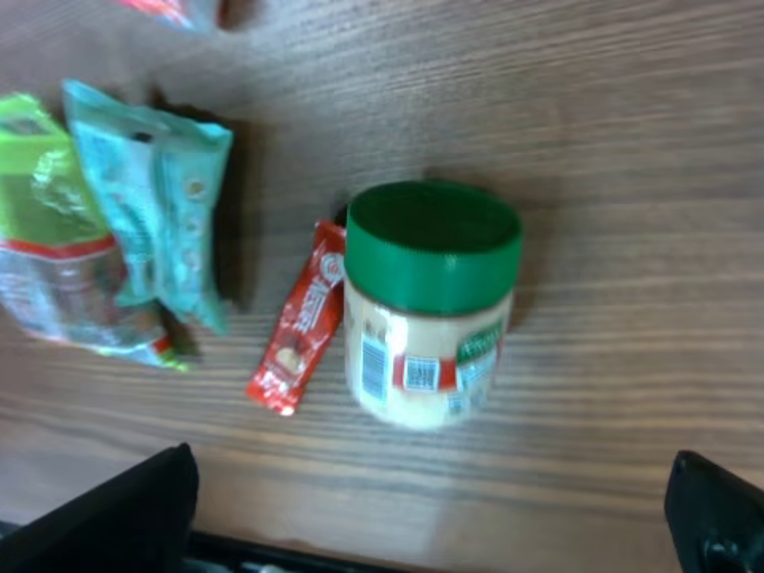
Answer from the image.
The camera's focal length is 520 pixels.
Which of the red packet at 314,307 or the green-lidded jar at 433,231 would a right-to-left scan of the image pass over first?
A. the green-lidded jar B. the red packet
A.
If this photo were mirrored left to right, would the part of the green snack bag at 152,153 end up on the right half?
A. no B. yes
B.
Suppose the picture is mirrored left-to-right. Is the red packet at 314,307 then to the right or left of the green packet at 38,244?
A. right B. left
B.
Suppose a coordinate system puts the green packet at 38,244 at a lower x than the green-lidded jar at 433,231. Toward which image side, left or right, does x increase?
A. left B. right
B.
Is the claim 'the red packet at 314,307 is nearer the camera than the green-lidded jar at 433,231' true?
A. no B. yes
A.
